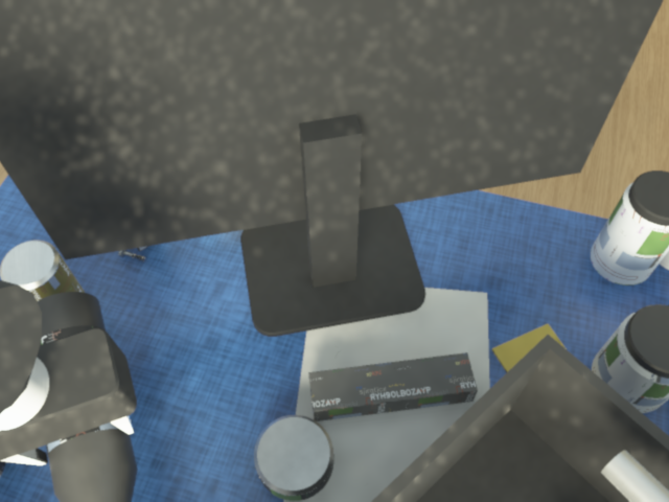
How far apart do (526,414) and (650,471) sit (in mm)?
148

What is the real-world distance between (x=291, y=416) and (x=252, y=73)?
36.9cm

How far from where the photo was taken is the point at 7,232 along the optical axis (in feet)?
2.941

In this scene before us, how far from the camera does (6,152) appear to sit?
57.7cm

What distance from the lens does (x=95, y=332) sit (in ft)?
1.602

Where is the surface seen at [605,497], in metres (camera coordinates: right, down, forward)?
(0.284, 0.258, 0.704)

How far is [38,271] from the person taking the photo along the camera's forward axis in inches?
28.35

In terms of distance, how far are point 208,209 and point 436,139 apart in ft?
0.822

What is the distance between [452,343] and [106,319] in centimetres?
43.1

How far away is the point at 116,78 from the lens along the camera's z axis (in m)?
0.536

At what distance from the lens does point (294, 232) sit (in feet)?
2.885

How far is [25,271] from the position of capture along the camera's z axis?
720 mm

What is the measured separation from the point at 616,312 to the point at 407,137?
36.7 cm

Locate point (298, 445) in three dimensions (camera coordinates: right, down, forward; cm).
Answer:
(-3.9, 20.6, 70.2)

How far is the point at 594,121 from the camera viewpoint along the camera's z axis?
0.711m

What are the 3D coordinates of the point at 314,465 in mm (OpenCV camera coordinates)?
(-22, 225, 691)

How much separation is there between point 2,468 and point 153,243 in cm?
29.7

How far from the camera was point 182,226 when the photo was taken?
0.719 metres
